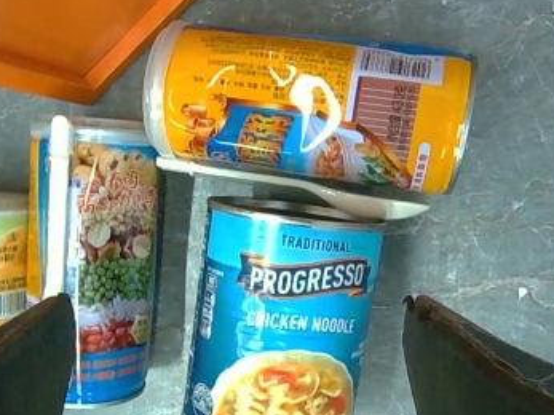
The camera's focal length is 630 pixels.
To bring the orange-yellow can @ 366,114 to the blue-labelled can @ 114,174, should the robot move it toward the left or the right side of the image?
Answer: Left
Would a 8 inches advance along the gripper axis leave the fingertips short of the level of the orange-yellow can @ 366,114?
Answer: No
